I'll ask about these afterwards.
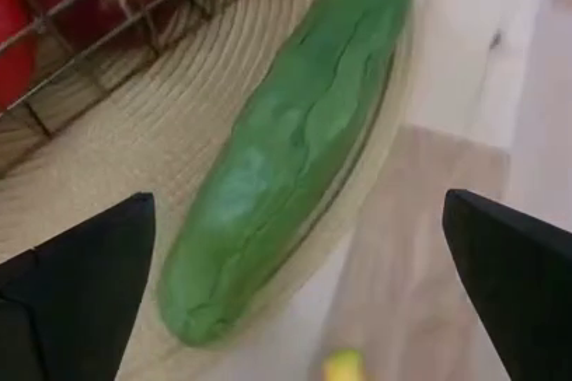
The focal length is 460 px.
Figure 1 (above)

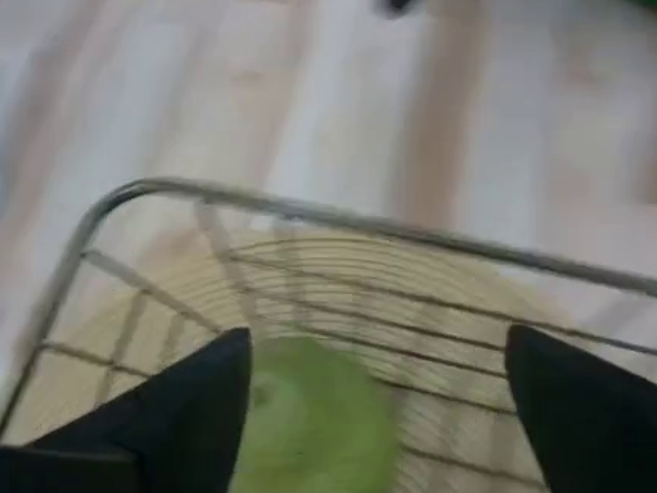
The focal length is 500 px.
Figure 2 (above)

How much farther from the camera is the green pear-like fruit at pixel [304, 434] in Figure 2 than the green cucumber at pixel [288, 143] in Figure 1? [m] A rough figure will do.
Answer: 0.03
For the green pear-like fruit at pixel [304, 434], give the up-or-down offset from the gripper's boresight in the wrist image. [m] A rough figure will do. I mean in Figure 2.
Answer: down: 0.06
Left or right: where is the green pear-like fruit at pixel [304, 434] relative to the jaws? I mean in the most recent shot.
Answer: left
